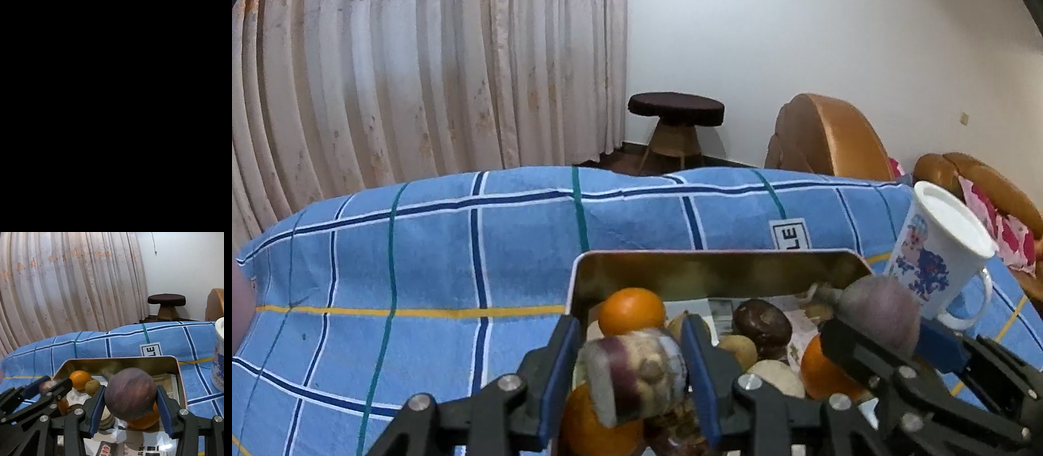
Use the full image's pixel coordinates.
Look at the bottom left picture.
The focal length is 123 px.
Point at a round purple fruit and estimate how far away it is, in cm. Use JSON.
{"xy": [130, 393], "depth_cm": 9.5}
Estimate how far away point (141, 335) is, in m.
0.231
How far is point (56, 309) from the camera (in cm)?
97.7
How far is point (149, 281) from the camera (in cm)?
201.6
